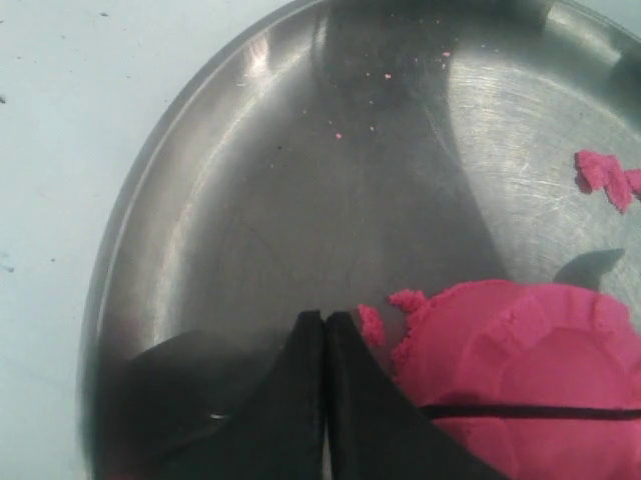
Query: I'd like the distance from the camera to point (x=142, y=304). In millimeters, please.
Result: 121mm
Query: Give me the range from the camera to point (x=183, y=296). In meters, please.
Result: 0.126m
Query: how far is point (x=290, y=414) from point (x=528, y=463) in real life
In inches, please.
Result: 2.6in
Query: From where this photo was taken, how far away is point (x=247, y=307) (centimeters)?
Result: 13.1cm
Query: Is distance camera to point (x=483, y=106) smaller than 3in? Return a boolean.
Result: False
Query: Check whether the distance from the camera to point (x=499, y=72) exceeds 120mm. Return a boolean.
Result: True
